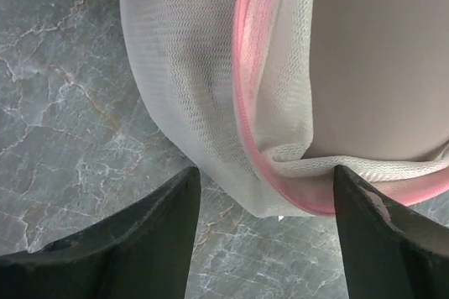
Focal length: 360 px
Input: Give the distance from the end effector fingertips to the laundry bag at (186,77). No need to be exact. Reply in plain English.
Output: 5 cm away.
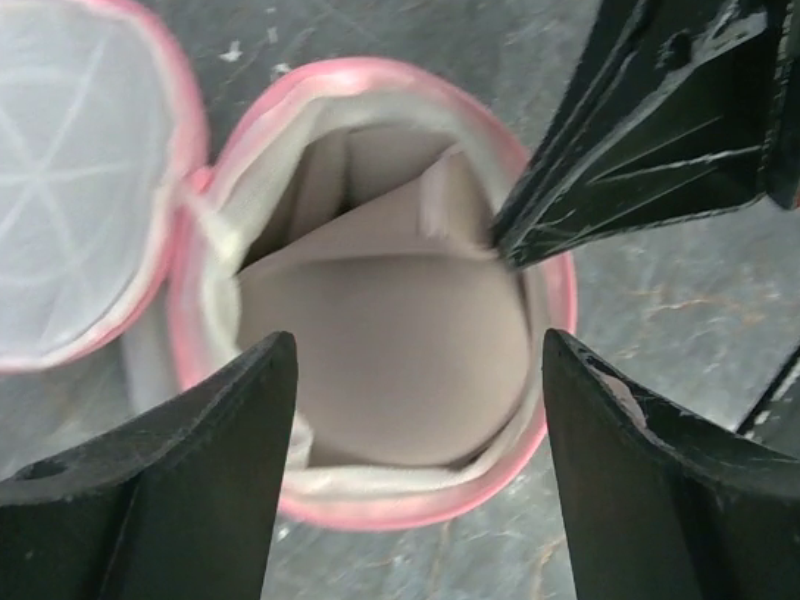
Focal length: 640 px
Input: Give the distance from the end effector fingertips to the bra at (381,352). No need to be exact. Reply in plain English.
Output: 8 cm away.
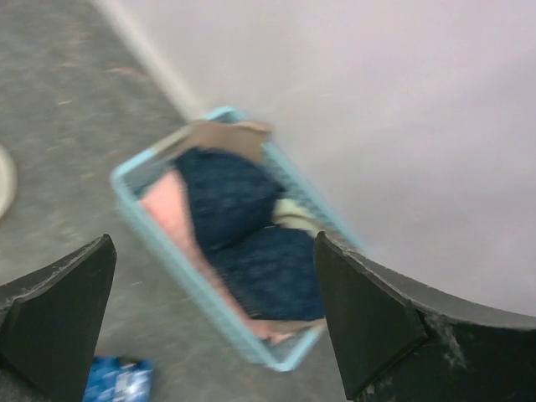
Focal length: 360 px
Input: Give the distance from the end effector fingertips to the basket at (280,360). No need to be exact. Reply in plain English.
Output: 30 cm away.
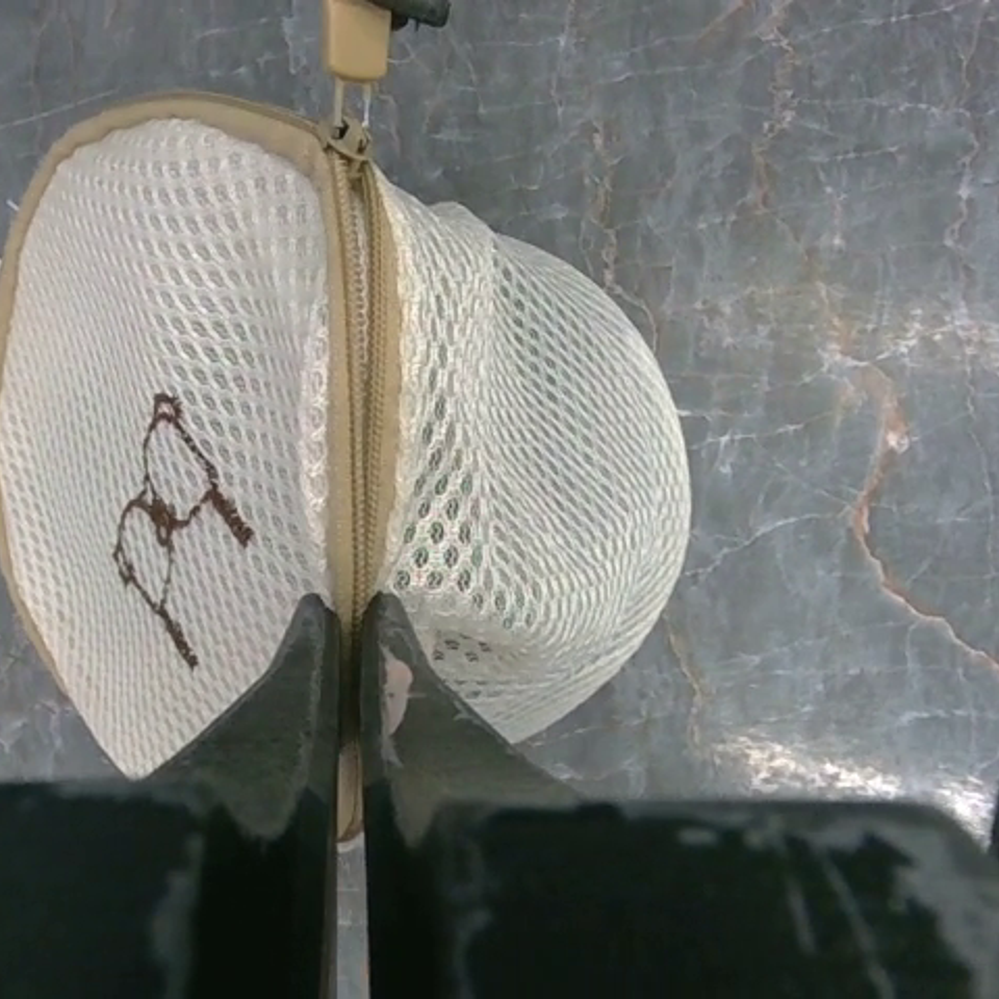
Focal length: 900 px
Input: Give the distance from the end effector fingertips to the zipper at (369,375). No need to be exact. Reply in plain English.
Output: 4 cm away.
